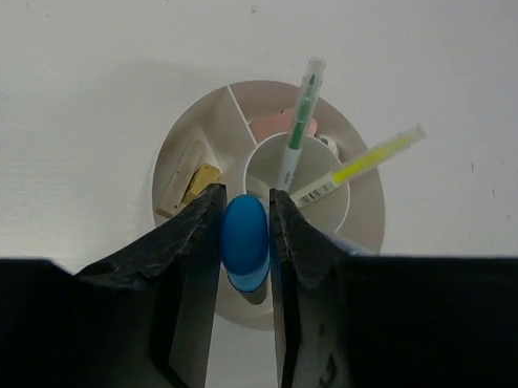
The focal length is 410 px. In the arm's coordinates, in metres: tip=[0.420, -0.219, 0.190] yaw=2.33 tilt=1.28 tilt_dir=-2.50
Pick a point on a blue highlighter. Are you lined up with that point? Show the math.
Blue highlighter: pixel (243, 232)
Spot straight below the gripper: (244, 197)
Gap right in the image ≈ -0.002 m
Gap up in the image ≈ -0.013 m
Image right, in the arm's axes = (cos(yaw), sin(yaw)) = (cos(2.33), sin(2.33)) = (-0.688, 0.725)
Image up, in the arm's axes = (-sin(yaw), cos(yaw)) = (-0.725, -0.688)
Move = gap right × image right + gap up × image up = -0.002 × (-0.688, 0.725) + (-0.013) × (-0.725, -0.688) = (0.011, 0.007) m
New position = tip + move = (0.420, -0.219) + (0.011, 0.007) = (0.431, -0.212) m
Distance to move = √(0.011² + 0.007²) = 0.013 m
Lined up (within 0.02 m)? 0.013 < 0.02, so yes
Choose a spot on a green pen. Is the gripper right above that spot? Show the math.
Green pen: pixel (295, 137)
Spot straight below the gripper: (244, 197)
Gap right in the image ≈ 0.042 m
Gap up in the image ≈ 0.047 m
Image right, in the arm's axes = (cos(yaw), sin(yaw)) = (cos(2.33), sin(2.33)) = (-0.688, 0.725)
Image up, in the arm's axes = (-sin(yaw), cos(yaw)) = (-0.725, -0.688)
Move = gap right × image right + gap up × image up = 0.042 × (-0.688, 0.725) + 0.047 × (-0.725, -0.688) = (-0.063, -0.002) m
New position = tip + move = (0.420, -0.219) + (-0.063, -0.002) = (0.357, -0.221) m
Distance to move = √((-0.063)² + (-0.002)²) = 0.063 m
Lined up (within 0.02 m)? 0.063 ≥ 0.02, so no
